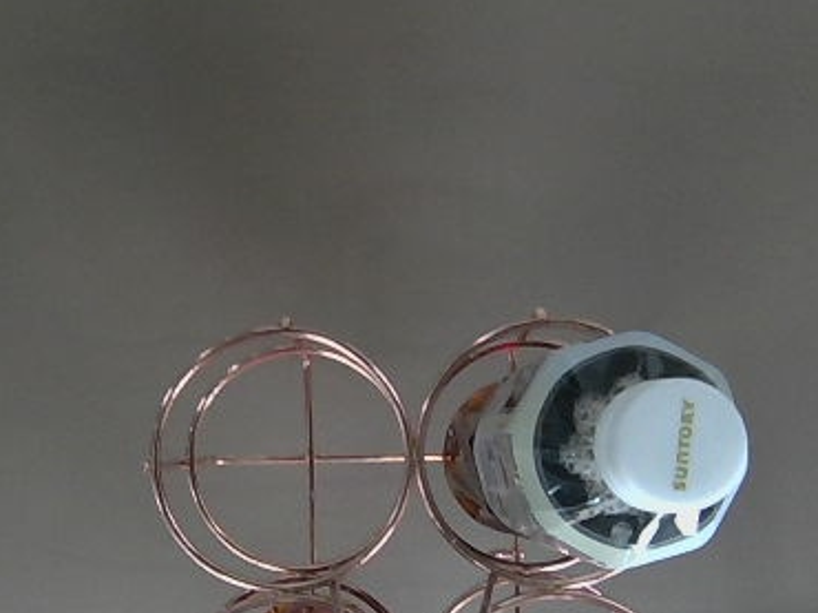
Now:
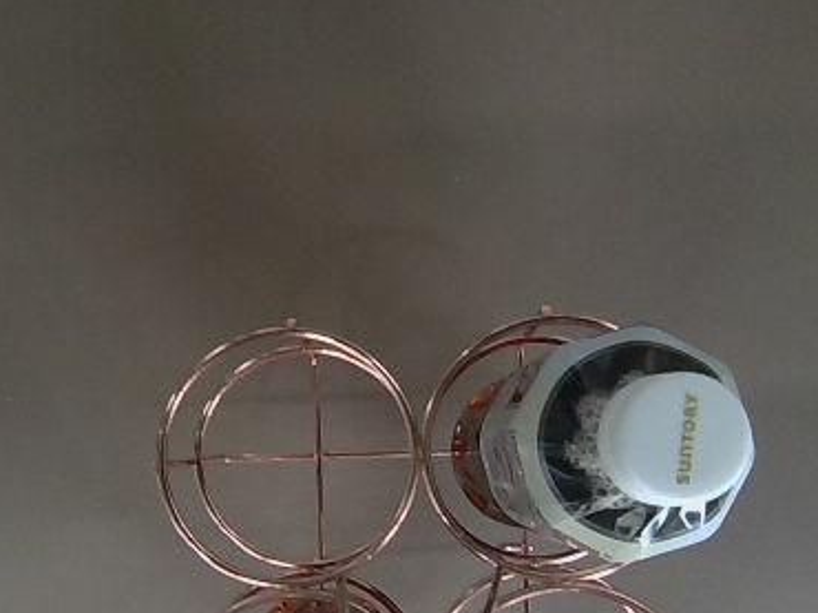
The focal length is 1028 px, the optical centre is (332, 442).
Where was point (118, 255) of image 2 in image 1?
[6, 467]
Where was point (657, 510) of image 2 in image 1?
moved
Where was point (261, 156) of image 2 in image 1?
[144, 388]
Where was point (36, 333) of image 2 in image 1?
out of view
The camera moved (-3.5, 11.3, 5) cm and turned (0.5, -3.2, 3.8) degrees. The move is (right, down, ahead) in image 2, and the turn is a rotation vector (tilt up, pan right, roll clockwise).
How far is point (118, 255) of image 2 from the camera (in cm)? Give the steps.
Same point in image 1: (6, 467)
Lens distortion: small
With the camera's turn undone = (6, 467) rotated by (-0.5, 3.2, -3.8) degrees = (71, 495)
Shift in y = 495 - 255 = 240 px
Pixels from centre = 495 - 442 = 53 px
Depth = (focal length × move down - pixels from centre × move ahead) / shift = (1028 × 11.3 - 53 × 5) / 240 = (11616.4 - 265) / 240 = 11351.4 / 240 = 47.3 cm
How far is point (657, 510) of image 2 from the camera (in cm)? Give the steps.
Same point in image 1: it moved, so can't triangulate
Estimated depth ≈ 25.4 cm
